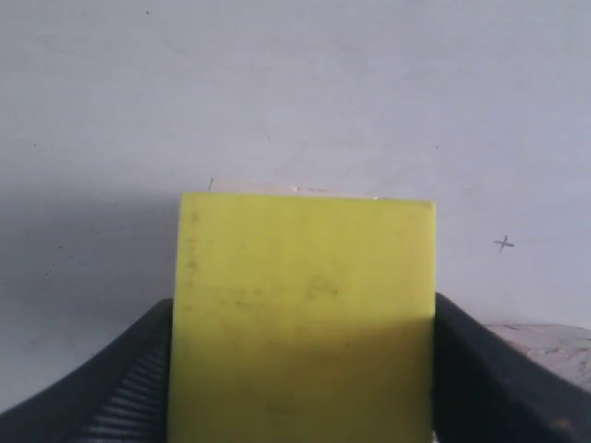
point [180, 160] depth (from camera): 0.249 m
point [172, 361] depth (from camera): 0.096 m
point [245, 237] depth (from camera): 0.098 m
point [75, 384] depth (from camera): 0.075 m
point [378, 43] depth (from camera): 0.250 m
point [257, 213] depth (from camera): 0.098 m
